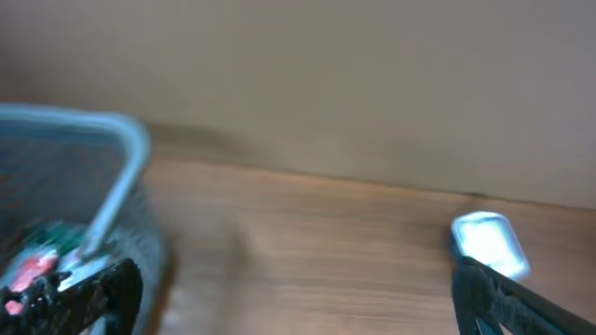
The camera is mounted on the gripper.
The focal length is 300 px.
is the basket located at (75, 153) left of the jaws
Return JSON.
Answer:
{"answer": true}
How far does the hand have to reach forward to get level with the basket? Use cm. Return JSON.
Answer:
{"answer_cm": 28.1}
